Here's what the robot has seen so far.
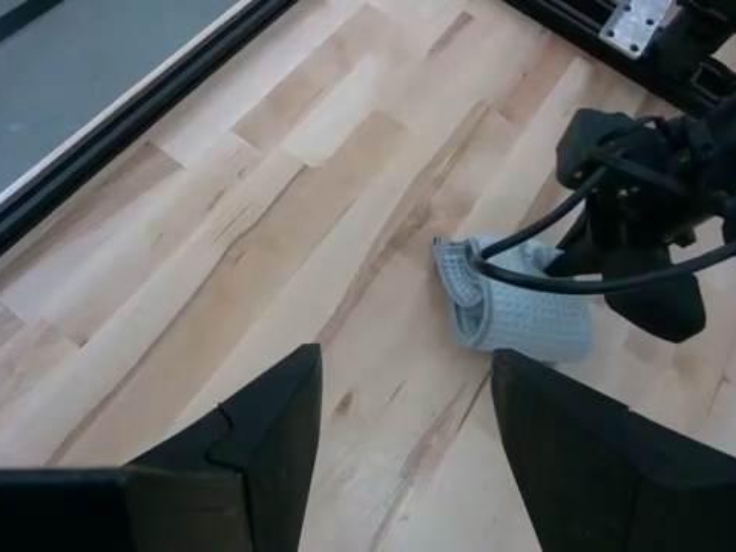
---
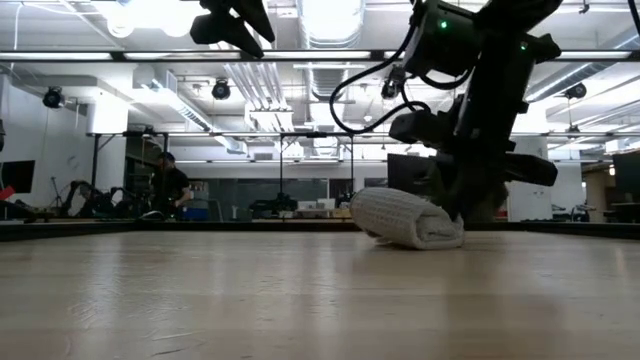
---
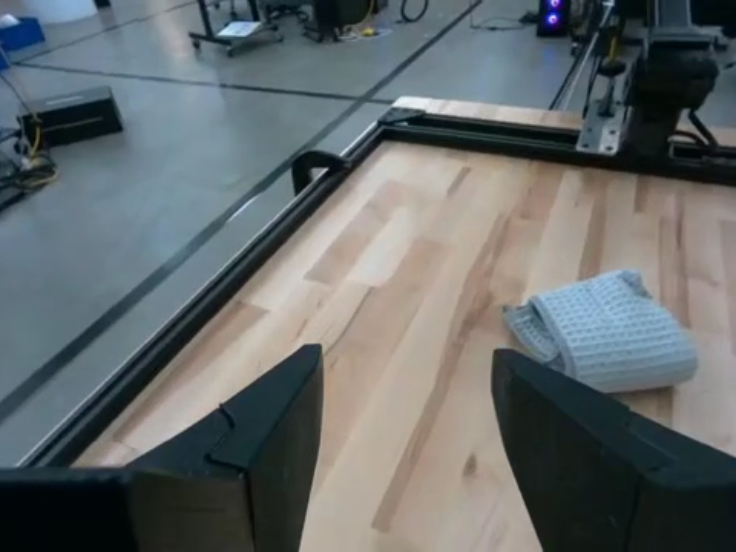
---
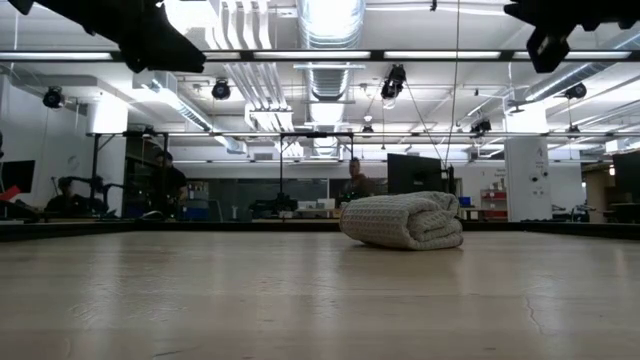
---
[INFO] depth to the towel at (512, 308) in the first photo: 37 centimeters
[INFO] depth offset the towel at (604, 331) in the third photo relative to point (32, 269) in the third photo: -161 centimeters
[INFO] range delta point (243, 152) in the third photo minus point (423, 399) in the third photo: 223 centimeters
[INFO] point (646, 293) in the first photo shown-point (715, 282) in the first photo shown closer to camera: point (646, 293) in the first photo shown
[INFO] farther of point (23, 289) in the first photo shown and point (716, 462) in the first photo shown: point (23, 289) in the first photo shown
